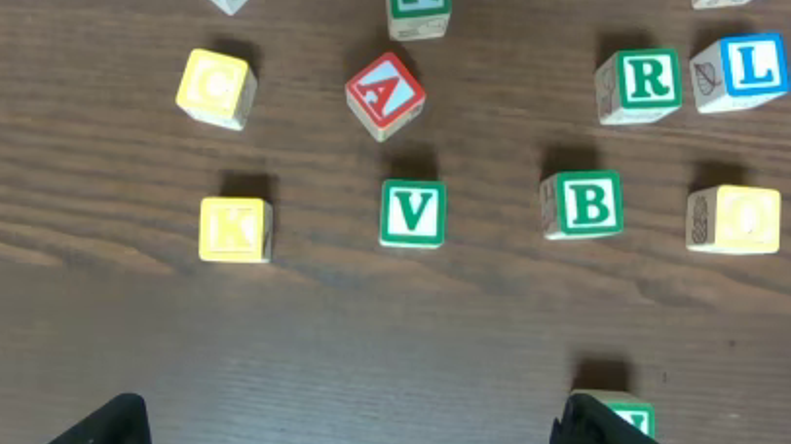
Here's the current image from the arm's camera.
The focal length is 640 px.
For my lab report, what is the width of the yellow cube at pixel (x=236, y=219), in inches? about 1.3 in
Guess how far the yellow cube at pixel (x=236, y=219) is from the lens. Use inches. about 12.0 in
